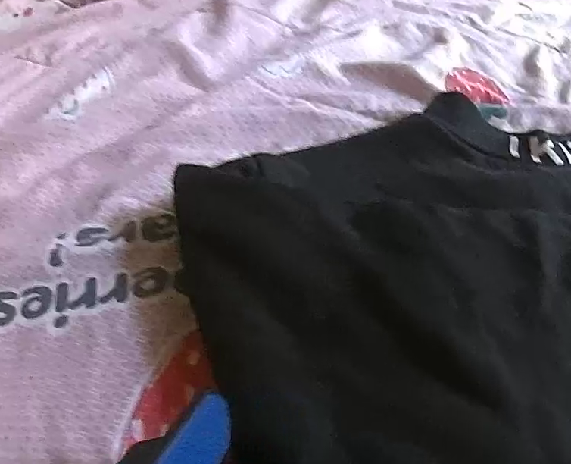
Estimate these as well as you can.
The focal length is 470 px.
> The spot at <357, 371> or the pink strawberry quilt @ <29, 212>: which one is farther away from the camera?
The pink strawberry quilt @ <29, 212>.
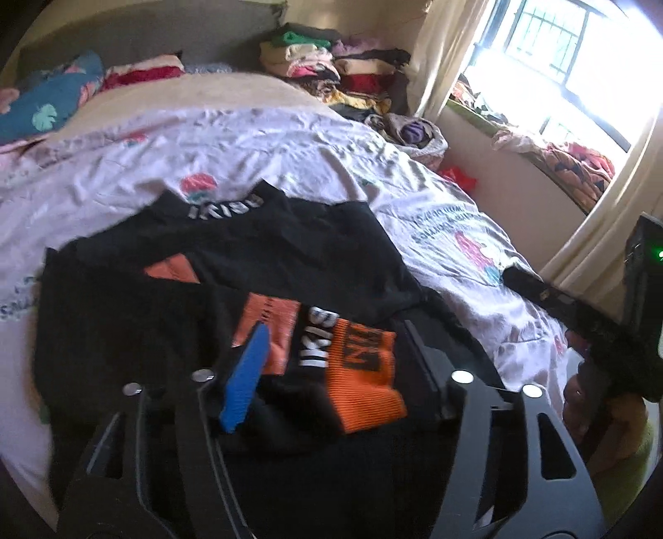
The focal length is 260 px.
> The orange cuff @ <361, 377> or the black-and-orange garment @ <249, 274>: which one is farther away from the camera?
The black-and-orange garment.
